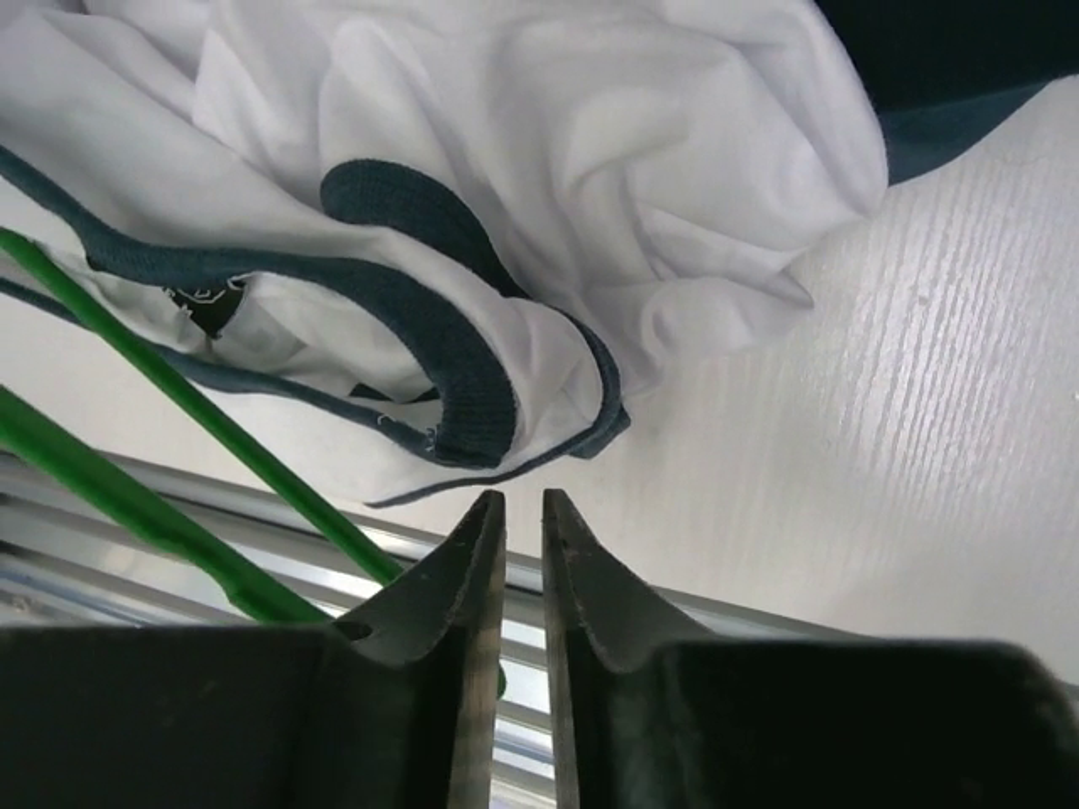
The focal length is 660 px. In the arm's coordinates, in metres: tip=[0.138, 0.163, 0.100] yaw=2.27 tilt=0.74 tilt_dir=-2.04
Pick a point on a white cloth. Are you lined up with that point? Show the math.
White cloth: pixel (646, 152)
Where the gripper would land, going straight down: (559, 466)
Error right in the image: about 0.019 m
Error up in the image: about 0.079 m
Image right, in the arm's axes = (cos(yaw), sin(yaw)) = (cos(2.27), sin(2.27)) = (-0.644, 0.765)
Image up, in the arm's axes = (-sin(yaw), cos(yaw)) = (-0.765, -0.644)
Move = error right * image right + error up * image up = 0.019 * (-0.644, 0.765) + 0.079 * (-0.765, -0.644) = (-0.073, -0.036) m
New position = tip + move = (0.138, 0.163) + (-0.073, -0.036) = (0.065, 0.127) m
Length of the move = sqrt((-0.073)^2 + (-0.036)^2) = 0.081 m
Lined up (within 0.02 m)? 0.081 >= 0.02, so no
